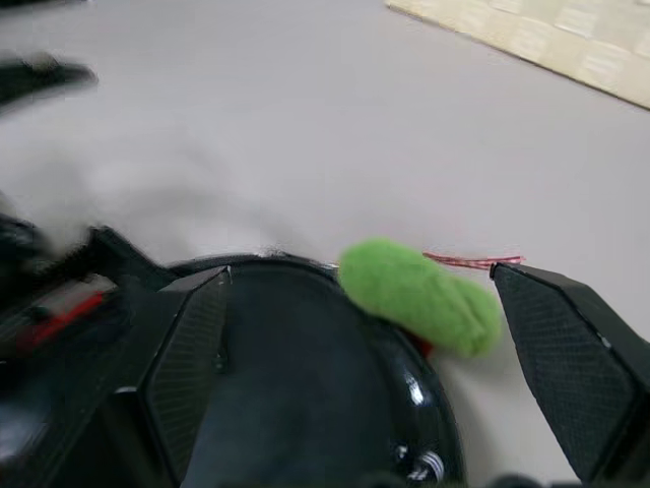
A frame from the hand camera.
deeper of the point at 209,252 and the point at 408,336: The point at 209,252
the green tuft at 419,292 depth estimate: 17 cm
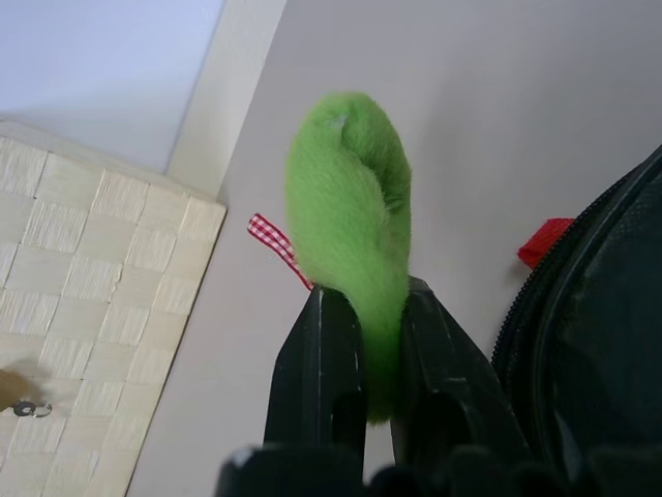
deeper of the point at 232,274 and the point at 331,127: The point at 232,274
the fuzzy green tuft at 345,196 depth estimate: 7 cm
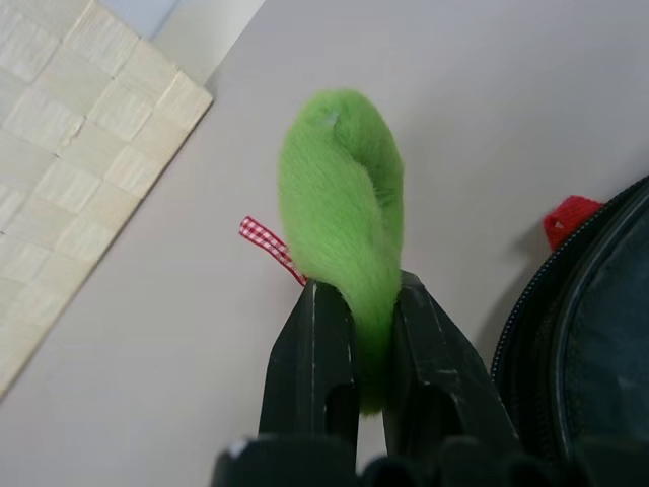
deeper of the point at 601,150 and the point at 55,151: The point at 55,151
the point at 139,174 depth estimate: 31 cm
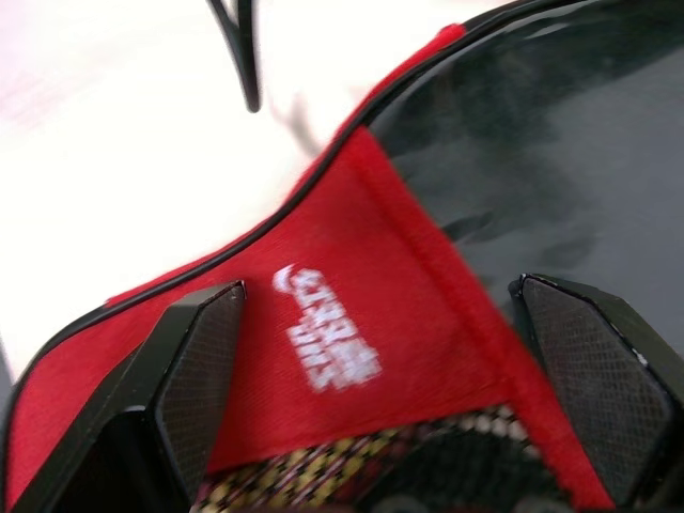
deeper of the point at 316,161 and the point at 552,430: The point at 316,161
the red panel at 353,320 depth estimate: 10 cm
